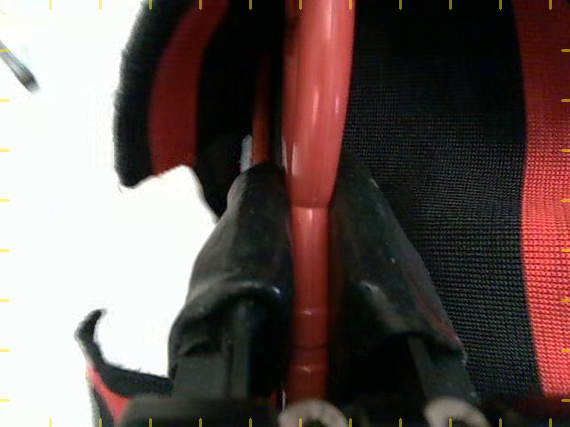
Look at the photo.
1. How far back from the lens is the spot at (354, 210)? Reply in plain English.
From the viewpoint of this photo, the spot at (354, 210) is 0.062 metres away.
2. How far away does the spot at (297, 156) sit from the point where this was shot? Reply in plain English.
Measured from the camera, the spot at (297, 156) is 0.062 metres away.
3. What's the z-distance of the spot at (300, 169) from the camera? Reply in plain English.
The picture puts the spot at (300, 169) at a depth of 0.063 metres.
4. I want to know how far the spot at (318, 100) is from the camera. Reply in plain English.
The spot at (318, 100) sits 0.059 metres from the camera.
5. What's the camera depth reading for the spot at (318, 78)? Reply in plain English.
The spot at (318, 78) is at a depth of 0.058 metres.
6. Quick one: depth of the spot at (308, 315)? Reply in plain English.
From the look of it, the spot at (308, 315) is 0.063 metres from the camera.
